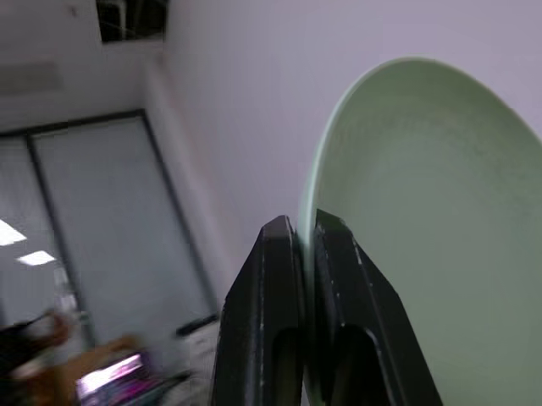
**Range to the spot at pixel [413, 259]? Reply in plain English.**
About 13.7 cm from the camera.

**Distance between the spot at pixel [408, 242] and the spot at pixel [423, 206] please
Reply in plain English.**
I get 1.9 cm.

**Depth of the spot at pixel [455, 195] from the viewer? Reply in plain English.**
The depth is 15.6 cm.

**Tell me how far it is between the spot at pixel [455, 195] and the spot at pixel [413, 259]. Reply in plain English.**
Roughly 4.3 cm.

